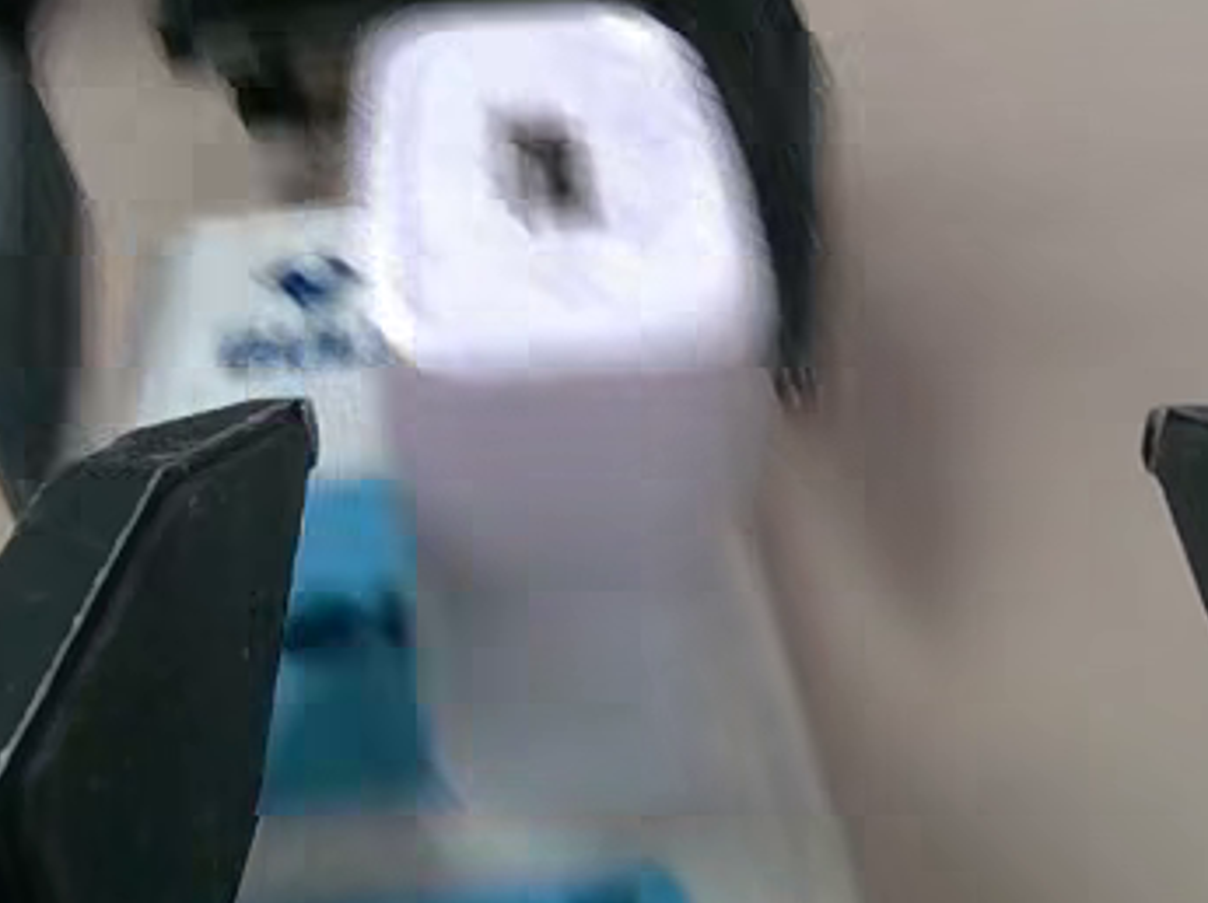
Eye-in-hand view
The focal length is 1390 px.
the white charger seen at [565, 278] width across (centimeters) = 2.6
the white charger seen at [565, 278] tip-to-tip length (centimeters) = 6.4
